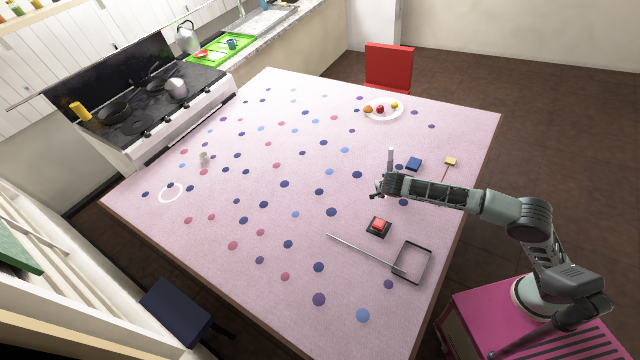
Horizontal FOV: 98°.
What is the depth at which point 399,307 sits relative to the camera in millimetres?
1196

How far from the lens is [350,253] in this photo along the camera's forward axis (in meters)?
1.386

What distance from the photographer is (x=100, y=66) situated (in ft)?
7.332

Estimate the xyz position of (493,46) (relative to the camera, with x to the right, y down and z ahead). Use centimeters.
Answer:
(220.7, -169.9, 358.8)

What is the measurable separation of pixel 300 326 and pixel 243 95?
1972 millimetres

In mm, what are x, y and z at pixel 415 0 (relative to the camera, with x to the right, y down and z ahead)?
(1253, -2355, 3700)

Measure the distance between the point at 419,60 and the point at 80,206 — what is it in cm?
437.4

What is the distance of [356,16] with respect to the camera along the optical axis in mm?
3906

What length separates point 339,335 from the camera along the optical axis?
1161 millimetres

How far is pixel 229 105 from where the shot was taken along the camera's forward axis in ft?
7.936

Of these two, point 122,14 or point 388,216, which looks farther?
point 122,14

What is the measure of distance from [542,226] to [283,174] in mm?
1331

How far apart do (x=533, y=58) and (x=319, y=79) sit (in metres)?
2.854

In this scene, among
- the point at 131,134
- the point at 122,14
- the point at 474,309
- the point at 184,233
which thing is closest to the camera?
the point at 474,309

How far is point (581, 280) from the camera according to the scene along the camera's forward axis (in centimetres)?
62.0

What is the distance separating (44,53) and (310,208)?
262.9 centimetres

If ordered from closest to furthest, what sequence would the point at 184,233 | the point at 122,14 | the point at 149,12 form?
the point at 184,233 < the point at 122,14 < the point at 149,12

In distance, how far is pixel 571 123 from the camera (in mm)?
2714

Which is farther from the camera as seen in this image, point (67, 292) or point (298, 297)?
point (298, 297)

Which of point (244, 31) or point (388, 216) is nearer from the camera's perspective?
point (388, 216)

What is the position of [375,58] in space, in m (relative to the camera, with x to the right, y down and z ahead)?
(0.506, -1.108, 2.572)

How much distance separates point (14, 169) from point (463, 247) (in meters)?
3.781

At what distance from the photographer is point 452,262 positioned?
6.650ft
